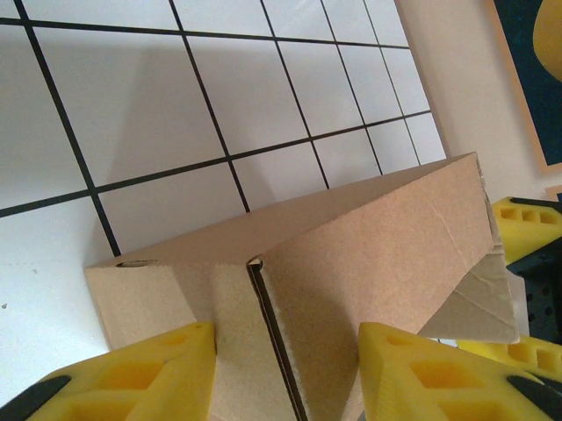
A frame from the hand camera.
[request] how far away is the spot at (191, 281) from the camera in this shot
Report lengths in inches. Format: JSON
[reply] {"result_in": 3.6}
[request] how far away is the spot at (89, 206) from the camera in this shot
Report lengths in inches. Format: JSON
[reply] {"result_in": 7.7}
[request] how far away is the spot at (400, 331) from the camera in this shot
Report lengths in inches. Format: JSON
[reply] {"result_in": 3.3}
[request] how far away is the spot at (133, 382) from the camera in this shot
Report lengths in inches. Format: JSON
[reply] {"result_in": 2.8}
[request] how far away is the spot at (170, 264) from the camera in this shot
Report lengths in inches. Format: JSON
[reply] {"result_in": 4.0}
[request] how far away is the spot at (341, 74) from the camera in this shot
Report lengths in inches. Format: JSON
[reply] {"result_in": 15.2}
